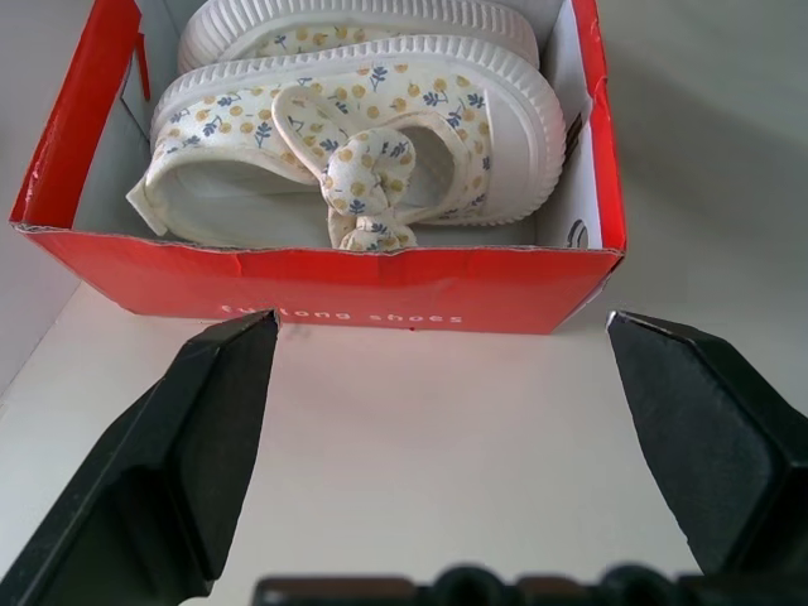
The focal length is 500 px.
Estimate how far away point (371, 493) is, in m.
0.188
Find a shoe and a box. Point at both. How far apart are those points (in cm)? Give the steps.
Shoe: at (229, 30), depth ≈ 20.6 cm
Box: at (511, 278), depth ≈ 16.5 cm
Gap across the image ≈ 15.2 cm
Depth gap = 20.6 - 16.5 = 4.1 cm
Distance = sqrt(gap across the image^2 + depth gap^2) = sqrt(15.2^2 + 4.1^2) = 15.7 cm
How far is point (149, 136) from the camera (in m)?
0.198
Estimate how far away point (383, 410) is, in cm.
20.2
